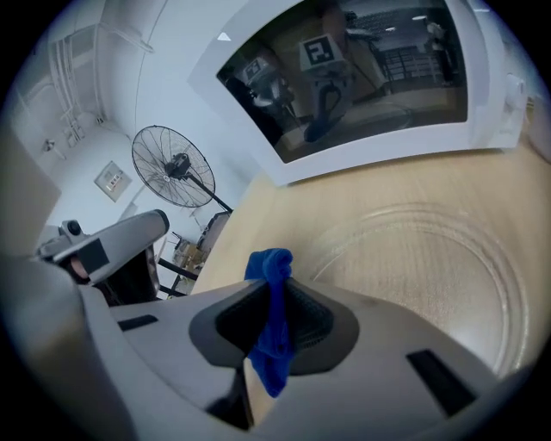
Give the depth of the blue cloth at column 269, row 259 relative to the camera. (Unit: millimetres) Answer in a sentence. The camera sees the blue cloth at column 269, row 259 at a depth of 105 millimeters.
Would the surface at column 377, row 267 be more than 240 millimeters from the camera in this shot? (yes/no) no
Which sits in front relative to the camera, the surface at column 348, row 212 or the surface at column 160, row 269? Answer in a sentence. In the depth comparison of the surface at column 348, row 212 and the surface at column 160, row 269, the closer one is the surface at column 348, row 212.
in the picture how much farther away the surface at column 242, row 156 is than the surface at column 178, row 176
(Unit: millimetres) Answer in a sentence. The depth of the surface at column 242, row 156 minus the depth of the surface at column 178, row 176 comes out to 261 millimeters.
For this image, is the surface at column 355, row 155 less than 70 millimeters away from the camera? (yes/no) no
how far is the surface at column 348, row 212 from the blue cloth at column 269, row 259 in real life
(Unit: millimetres) Answer in a sentence. The blue cloth at column 269, row 259 and the surface at column 348, row 212 sit about 112 millimeters from each other.
